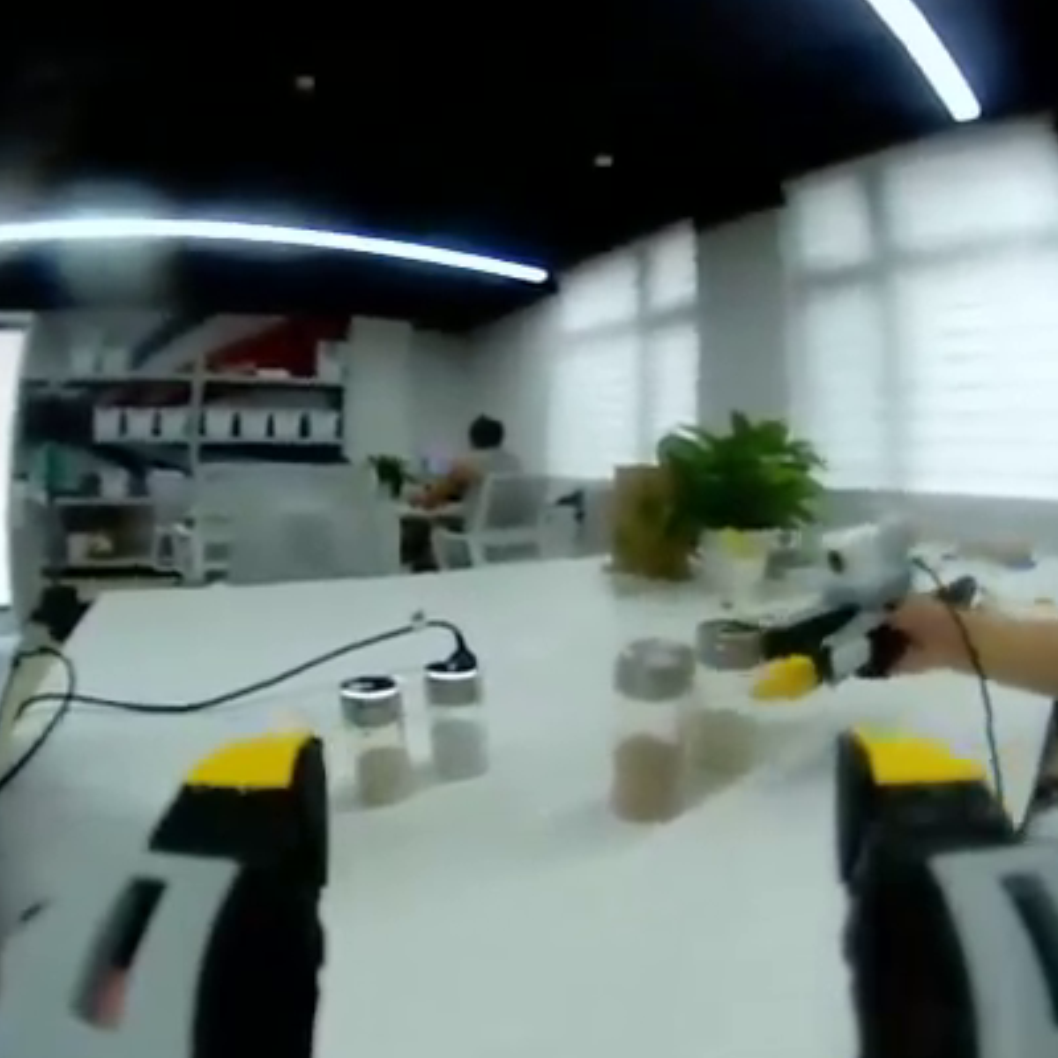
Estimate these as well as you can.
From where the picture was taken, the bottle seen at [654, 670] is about thirty-four centimetres away.
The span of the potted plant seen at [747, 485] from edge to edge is thirty-one centimetres.
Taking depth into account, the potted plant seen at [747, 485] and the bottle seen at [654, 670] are seventy-eight centimetres apart.
